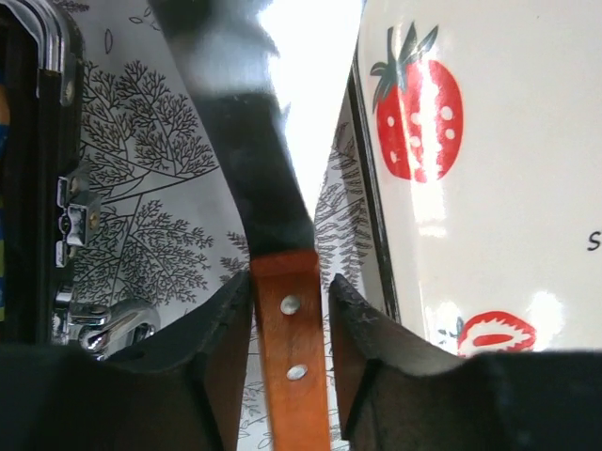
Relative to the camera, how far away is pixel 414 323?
207 mm

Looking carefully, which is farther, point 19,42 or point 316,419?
point 316,419

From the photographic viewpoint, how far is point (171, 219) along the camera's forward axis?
0.527 feet

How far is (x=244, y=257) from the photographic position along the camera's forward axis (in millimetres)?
174

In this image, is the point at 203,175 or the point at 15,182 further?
the point at 203,175

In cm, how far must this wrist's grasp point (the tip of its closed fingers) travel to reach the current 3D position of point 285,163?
4.8

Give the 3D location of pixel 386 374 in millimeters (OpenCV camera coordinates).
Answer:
(13, 23, 62)

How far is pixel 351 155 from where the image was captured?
0.558ft

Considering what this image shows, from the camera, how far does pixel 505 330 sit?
0.738ft

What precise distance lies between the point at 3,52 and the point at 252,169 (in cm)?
7.3

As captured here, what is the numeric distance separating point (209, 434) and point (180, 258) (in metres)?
0.10

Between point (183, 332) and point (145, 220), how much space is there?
0.273 ft

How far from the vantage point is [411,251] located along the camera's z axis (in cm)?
19.0

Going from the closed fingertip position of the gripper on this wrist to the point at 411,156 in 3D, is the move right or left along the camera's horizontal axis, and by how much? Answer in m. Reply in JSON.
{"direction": "right", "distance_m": 0.052}

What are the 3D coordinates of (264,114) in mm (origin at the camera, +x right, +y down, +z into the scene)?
(-10, -32, 116)

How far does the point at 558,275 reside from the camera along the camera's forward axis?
0.22m

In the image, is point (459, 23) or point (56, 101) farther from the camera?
point (459, 23)

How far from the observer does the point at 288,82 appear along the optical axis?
0.11 metres

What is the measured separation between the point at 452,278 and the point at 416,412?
164mm

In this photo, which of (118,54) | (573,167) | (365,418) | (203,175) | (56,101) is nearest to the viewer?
(365,418)

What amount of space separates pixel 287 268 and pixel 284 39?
0.07 meters

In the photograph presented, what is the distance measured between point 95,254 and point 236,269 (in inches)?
2.23

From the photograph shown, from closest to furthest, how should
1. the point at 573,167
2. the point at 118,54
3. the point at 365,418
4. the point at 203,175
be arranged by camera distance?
the point at 365,418, the point at 118,54, the point at 203,175, the point at 573,167

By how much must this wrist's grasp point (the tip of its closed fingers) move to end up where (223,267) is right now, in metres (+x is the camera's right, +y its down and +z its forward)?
(-0.029, -0.002, 0.024)

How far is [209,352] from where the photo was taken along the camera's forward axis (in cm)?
7.8

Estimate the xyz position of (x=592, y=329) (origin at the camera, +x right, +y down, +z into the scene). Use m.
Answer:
(0.176, 0.063, 0.243)

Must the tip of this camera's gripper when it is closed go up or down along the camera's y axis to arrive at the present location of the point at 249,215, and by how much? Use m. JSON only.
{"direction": "up", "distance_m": 0.023}
